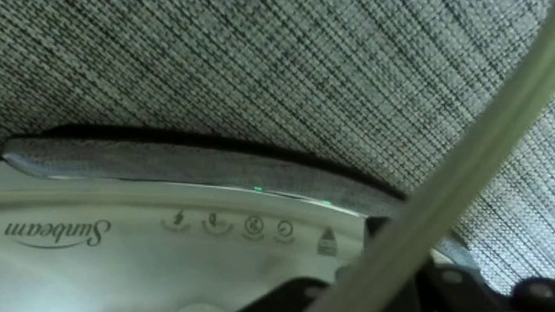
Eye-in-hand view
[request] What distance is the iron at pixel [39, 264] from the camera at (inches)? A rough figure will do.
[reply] About 7 in.
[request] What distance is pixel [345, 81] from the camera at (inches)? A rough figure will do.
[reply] About 8 in.
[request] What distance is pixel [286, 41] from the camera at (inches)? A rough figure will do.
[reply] About 8 in.
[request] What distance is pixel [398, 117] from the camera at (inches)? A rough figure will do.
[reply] About 9 in.
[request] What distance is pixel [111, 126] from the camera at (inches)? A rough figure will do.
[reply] About 8 in.
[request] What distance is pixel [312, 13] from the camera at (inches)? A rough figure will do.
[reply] About 8 in.
